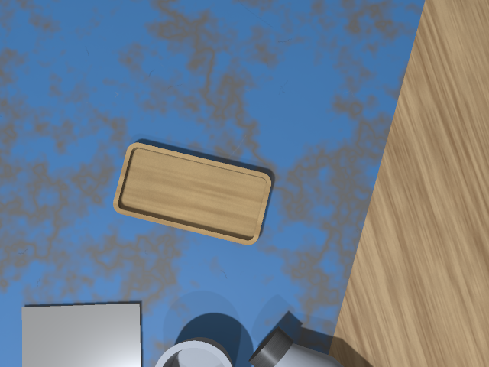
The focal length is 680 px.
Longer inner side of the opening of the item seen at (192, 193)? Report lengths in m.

0.097 metres

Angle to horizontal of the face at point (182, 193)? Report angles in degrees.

0 degrees

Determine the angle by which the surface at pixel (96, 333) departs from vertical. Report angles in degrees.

90 degrees

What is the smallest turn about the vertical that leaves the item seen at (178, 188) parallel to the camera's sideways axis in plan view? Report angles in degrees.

14 degrees

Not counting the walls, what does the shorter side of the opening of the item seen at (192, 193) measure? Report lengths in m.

0.045 metres

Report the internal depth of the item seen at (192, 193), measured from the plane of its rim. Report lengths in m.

0.008 metres

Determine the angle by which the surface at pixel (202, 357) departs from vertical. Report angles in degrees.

90 degrees

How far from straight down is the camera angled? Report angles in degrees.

5 degrees

